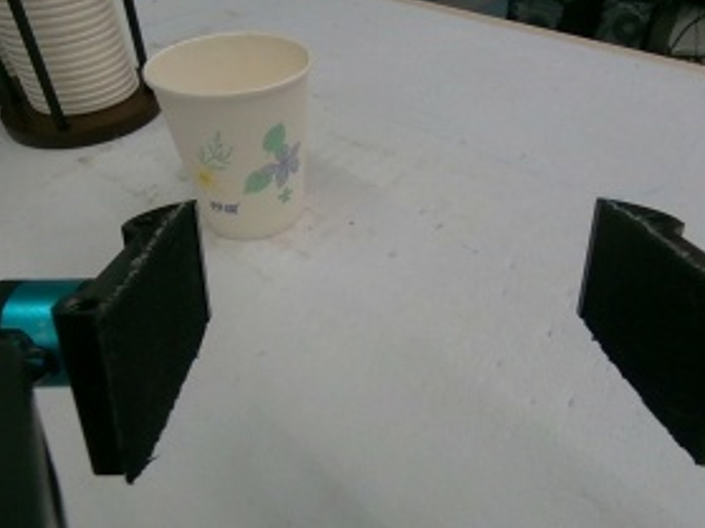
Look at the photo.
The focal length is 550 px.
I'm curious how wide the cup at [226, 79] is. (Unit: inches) The cup at [226, 79]: about 2.3 inches.
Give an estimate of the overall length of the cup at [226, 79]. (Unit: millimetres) Looks like 98 millimetres.
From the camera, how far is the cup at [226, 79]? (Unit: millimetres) 273 millimetres, roughly.
